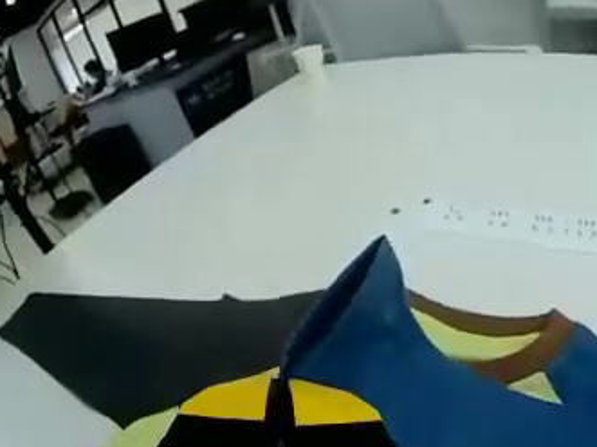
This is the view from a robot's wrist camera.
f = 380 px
- closest to lens, point x=197, y=116 or point x=459, y=375: point x=459, y=375
- depth difference (point x=437, y=36 farther than point x=547, y=228): 2.4 feet
- 3D distance between point x=206, y=51 and point x=197, y=116: 1.7 feet
- closest between point x=206, y=51 and point x=78, y=49: point x=206, y=51
- point x=101, y=6 distance from viewpoint: 13.2 feet
